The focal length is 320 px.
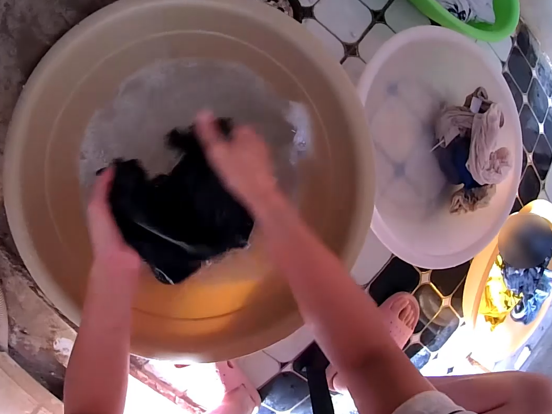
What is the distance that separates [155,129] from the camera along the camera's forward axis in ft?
1.401

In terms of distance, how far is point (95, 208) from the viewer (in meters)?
0.294

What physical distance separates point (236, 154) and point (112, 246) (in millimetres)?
160

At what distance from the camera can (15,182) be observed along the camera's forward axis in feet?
0.975

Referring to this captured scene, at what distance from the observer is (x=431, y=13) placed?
17.54 inches

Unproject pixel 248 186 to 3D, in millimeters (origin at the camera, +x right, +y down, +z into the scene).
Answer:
(-27, -20, 316)

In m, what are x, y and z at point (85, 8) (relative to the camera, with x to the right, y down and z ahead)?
(-0.228, -0.246, 0.290)

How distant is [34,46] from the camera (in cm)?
26.0

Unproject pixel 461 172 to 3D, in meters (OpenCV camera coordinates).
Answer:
(0.330, -0.049, 0.495)

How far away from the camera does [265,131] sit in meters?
0.454

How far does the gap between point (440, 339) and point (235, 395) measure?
0.462 meters

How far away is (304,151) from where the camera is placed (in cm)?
44.6

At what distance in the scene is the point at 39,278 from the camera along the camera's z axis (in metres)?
0.320

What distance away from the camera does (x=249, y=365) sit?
1.837ft
